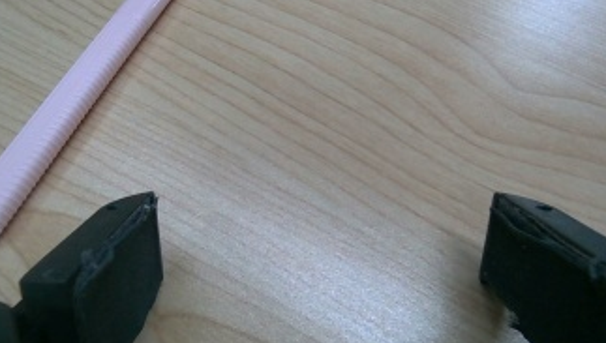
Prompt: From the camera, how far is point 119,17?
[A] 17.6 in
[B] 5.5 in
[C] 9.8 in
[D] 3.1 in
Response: B

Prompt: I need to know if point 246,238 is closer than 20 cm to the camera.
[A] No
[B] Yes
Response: B

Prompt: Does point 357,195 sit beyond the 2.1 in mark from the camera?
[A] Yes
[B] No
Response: A

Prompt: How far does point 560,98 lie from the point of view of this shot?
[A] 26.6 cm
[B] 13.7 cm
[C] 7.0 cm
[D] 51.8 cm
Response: B

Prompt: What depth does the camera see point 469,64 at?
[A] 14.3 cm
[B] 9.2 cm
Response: A

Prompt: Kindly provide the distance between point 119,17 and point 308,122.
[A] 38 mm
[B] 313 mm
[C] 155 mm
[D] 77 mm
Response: D

